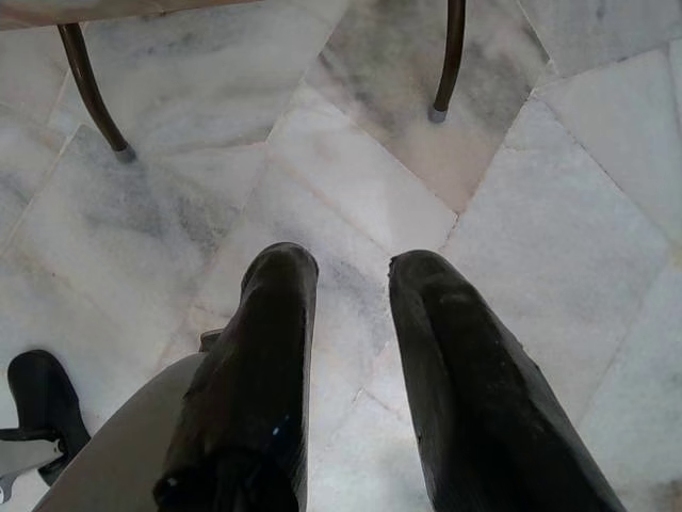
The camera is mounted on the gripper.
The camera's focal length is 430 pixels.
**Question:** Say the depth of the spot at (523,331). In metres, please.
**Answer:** Approximately 0.658 meters.

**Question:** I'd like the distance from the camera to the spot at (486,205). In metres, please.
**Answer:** Approximately 0.660 meters.

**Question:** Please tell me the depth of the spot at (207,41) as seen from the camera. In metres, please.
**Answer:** Approximately 0.639 meters.

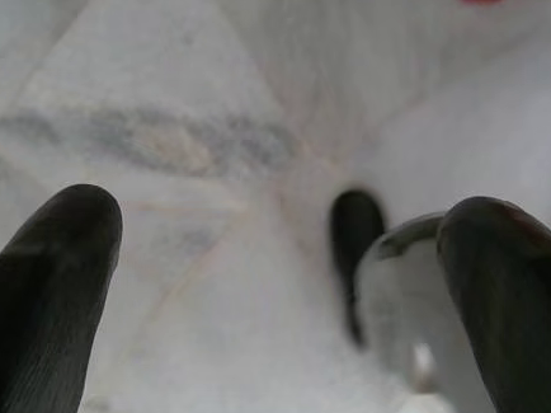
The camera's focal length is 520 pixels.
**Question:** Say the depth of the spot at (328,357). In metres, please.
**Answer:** Approximately 0.641 meters.

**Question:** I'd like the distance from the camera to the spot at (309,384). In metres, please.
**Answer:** Approximately 0.644 meters.

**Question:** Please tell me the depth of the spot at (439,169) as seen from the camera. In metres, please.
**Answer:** Approximately 0.627 meters.

